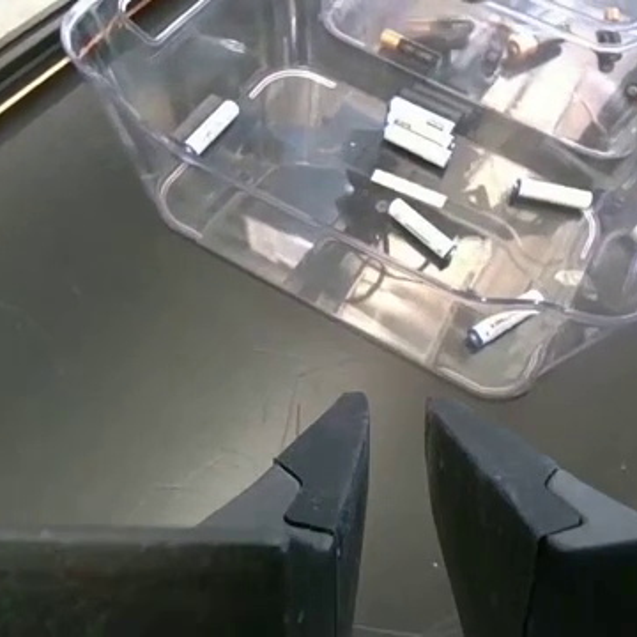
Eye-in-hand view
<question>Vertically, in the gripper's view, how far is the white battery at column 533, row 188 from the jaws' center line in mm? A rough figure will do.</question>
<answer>up by 17</answer>
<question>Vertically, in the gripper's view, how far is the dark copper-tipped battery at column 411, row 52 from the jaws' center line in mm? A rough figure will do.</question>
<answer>up by 96</answer>
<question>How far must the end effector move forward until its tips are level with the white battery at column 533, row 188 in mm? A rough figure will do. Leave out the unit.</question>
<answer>234</answer>
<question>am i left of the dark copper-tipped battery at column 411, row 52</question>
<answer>Yes.</answer>
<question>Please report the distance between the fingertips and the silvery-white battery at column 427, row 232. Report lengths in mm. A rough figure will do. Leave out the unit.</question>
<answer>215</answer>
